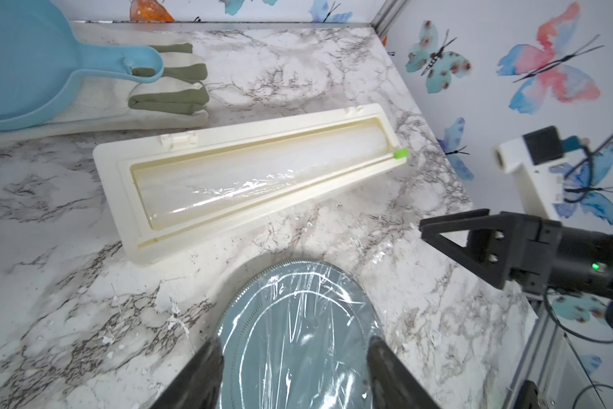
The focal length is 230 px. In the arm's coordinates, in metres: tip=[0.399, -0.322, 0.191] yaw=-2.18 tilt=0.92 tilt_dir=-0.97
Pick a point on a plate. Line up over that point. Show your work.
Plate: at (243, 326)
Spot straight below the gripper: (219, 324)
Error right in the picture ≈ 0.026 m
Error up in the picture ≈ -0.002 m
Picture right, in the arm's axes = (cos(yaw), sin(yaw)) = (cos(-2.18), sin(-2.18)) = (-0.572, -0.820)
Picture up, in the arm's axes = (-sin(yaw), cos(yaw)) = (0.820, -0.572)
Move = error right × picture right + error up × picture up = 0.026 × (-0.572, -0.820) + (-0.002) × (0.820, -0.572) = (-0.017, -0.020) m
Target = tip + move = (0.399, -0.322) + (-0.017, -0.020) = (0.382, -0.342) m
Length of the move = √((-0.017)² + (-0.020)²) = 0.026 m
Lined up to begin with (within 0.02 m)? 0.026 ≥ 0.02, so no
